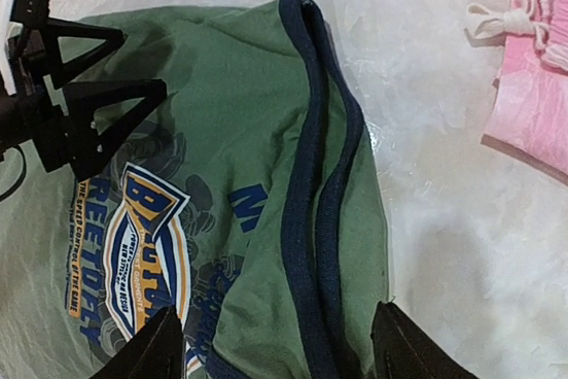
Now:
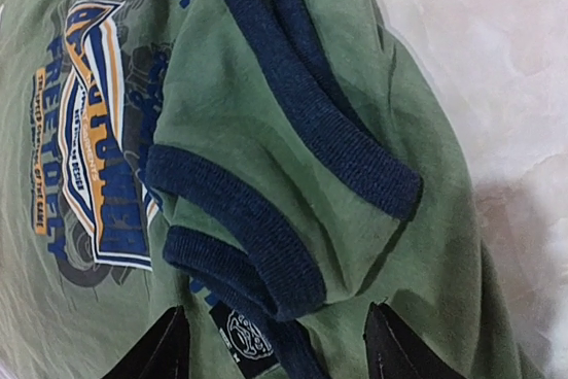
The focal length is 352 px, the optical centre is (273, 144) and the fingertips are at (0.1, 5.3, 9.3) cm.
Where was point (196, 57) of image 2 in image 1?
[252, 294]
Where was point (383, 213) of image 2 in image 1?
out of view
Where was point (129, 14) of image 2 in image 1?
[199, 235]
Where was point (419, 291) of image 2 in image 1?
out of view
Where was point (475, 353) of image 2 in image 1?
out of view
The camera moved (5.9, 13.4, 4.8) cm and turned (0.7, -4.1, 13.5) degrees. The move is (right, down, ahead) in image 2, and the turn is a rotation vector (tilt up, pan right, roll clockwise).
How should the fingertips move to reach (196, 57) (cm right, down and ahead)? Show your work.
Match in image 1: (252, 294)
Lens distortion: too large to triangulate
Depth by eye: about 15.1 cm
Right of the camera: about -3.4 cm
Down from the camera: about -3.9 cm
Offset = (right, down, depth) - fingertips = (-3.4, -3.9, 15.1) - (0.1, 5.3, 9.3) = (-3.5, -9.2, 5.8) cm
Between the fingers? no
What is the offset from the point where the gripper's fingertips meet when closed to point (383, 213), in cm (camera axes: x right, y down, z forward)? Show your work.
Match in image 1: out of view, so can't triangulate
Depth by eye: about 10.8 cm
Right of the camera: about 3.5 cm
Down from the camera: about 2.2 cm
Offset = (right, down, depth) - fingertips = (3.5, 2.2, 10.8) - (0.1, 5.3, 9.3) = (3.4, -3.1, 1.5) cm
Between the fingers? no
